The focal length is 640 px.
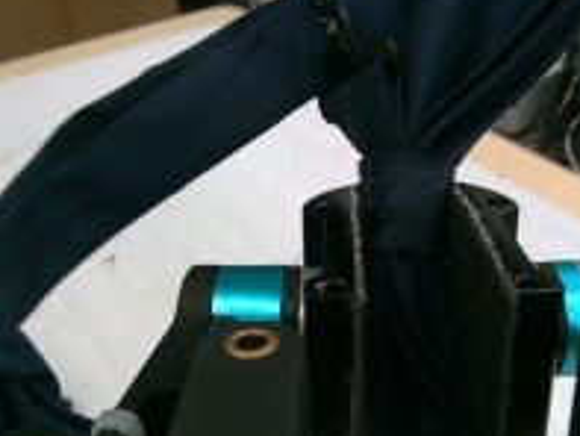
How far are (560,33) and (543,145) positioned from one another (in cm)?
168.7

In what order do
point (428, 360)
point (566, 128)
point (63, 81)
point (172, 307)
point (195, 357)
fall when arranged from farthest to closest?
point (566, 128) → point (63, 81) → point (172, 307) → point (428, 360) → point (195, 357)

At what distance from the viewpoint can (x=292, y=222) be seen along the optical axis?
41.0 centimetres

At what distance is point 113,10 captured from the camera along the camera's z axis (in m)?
1.993

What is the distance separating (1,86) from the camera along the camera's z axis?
0.598 m

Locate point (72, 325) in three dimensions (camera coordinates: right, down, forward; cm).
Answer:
(-11.5, 5.7, 35.0)

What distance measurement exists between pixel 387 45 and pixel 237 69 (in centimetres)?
2.3

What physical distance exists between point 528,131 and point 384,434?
1.722 meters

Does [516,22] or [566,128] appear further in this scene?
[566,128]

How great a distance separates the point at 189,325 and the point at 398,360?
3.2 cm

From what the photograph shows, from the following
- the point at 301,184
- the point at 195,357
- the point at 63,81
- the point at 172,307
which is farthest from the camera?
the point at 63,81

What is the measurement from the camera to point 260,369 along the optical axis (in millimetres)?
64

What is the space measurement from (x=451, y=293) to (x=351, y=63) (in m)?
0.038

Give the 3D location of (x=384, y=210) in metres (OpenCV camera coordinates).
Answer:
(0.014, -0.001, 0.097)

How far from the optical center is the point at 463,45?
0.315ft

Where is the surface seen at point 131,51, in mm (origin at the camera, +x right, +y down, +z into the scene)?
(-156, -165, 647)

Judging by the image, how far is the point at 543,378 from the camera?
0.076 m

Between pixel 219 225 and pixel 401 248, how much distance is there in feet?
1.057

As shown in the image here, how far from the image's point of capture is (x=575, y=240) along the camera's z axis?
378mm

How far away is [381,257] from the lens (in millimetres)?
95

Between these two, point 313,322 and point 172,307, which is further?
point 172,307

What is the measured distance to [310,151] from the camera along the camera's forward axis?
0.479 m

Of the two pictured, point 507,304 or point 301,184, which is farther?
point 301,184
